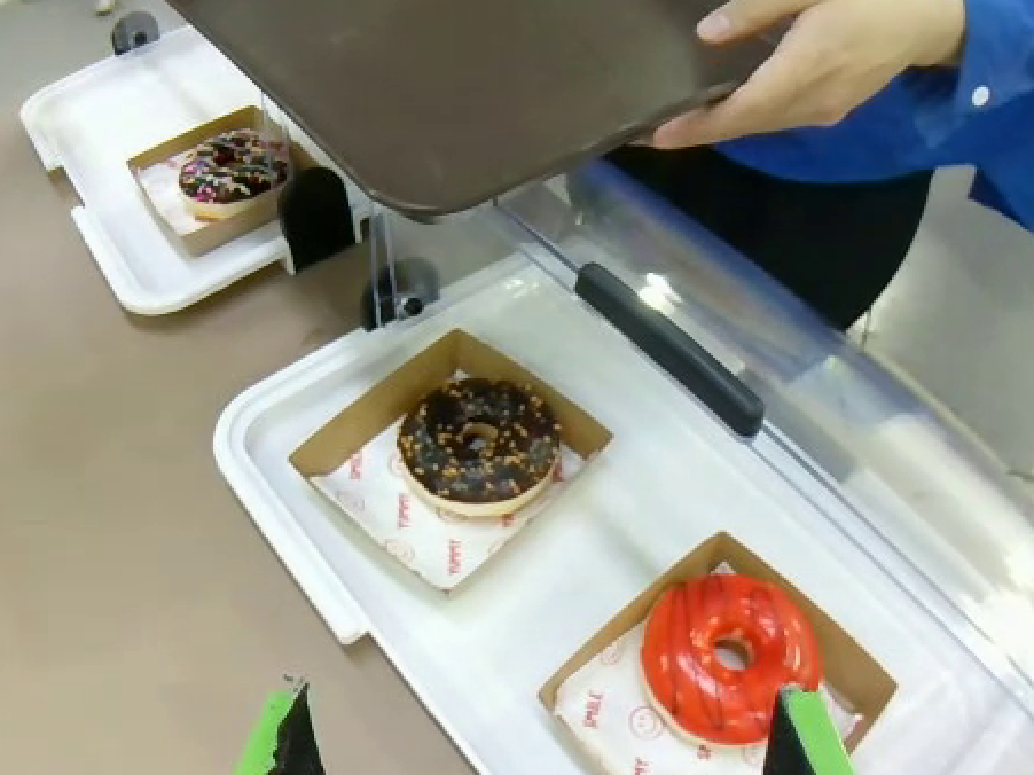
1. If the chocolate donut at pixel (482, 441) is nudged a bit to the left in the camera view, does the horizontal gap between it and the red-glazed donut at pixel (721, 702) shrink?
no
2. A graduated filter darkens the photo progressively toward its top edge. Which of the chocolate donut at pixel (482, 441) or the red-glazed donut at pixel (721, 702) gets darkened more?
the chocolate donut
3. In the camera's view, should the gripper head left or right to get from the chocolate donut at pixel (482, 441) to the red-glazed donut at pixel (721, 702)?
right
